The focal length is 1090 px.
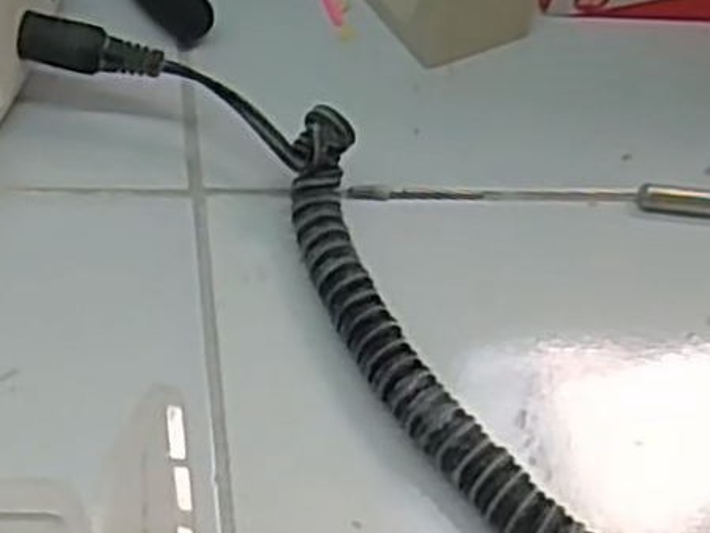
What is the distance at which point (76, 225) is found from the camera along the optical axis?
330mm

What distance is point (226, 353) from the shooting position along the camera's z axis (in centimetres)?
31.4

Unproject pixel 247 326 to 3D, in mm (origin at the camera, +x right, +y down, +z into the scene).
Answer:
(-32, 18, 321)

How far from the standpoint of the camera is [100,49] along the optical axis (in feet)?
1.093

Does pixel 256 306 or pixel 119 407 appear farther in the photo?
pixel 256 306

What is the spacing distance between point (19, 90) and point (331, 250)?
118mm

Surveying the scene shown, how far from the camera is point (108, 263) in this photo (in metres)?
0.325

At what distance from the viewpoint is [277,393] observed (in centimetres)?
31.0

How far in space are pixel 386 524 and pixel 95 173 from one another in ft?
0.458

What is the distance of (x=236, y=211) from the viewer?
1.131 feet

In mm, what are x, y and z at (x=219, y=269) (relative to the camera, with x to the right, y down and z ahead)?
(-41, 1, 331)

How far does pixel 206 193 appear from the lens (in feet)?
1.137

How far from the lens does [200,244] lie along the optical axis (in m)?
0.334

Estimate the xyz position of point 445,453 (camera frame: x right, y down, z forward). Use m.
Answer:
(0.022, 0.048, 0.298)

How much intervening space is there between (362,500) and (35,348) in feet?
0.323

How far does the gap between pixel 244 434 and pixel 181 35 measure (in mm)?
153

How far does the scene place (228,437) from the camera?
0.980 feet

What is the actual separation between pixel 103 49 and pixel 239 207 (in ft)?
0.216

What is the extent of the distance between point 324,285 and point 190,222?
0.160ft
